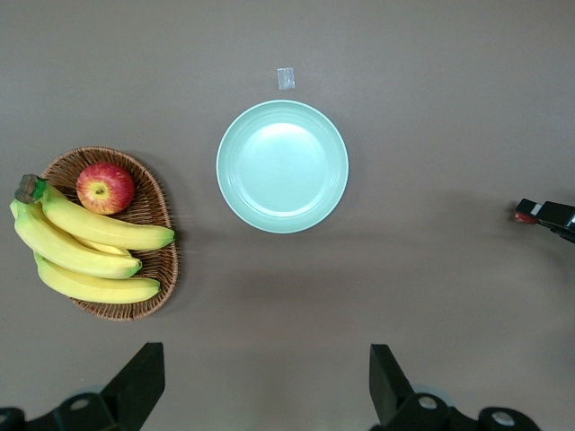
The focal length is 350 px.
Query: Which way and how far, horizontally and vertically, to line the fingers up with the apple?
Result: 25 cm left; 8 cm up
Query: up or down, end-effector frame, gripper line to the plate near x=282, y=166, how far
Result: 11 cm up
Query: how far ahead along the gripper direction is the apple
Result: approx. 33 cm
